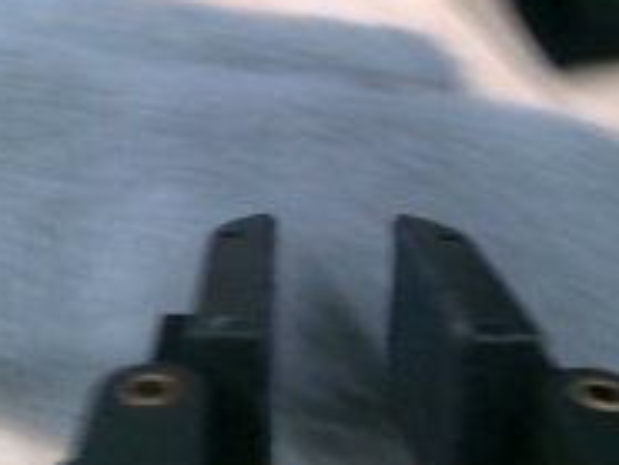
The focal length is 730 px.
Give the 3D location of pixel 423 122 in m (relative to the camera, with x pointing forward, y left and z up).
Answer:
(0.169, -0.026, 0.025)

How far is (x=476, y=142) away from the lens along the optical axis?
0.550ft

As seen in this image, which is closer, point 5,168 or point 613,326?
point 613,326

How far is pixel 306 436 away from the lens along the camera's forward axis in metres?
0.125

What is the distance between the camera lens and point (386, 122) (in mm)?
169

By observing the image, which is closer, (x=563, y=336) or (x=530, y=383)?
(x=530, y=383)

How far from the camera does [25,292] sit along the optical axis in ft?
0.473

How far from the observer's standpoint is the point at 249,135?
167mm

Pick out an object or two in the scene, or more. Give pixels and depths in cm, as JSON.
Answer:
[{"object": "mitten", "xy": [222, 192], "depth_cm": 16.0}]

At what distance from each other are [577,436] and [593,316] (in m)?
0.080

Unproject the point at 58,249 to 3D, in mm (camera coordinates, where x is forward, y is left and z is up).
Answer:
(151, 53, -4)

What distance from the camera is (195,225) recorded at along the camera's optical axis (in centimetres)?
15.4

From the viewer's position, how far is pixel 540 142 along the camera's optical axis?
168 mm

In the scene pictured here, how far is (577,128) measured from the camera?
0.166 metres

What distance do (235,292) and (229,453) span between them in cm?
1.8

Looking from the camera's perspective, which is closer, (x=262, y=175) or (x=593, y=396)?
(x=593, y=396)

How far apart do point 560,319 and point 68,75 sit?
0.123m

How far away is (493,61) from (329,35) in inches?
1.58
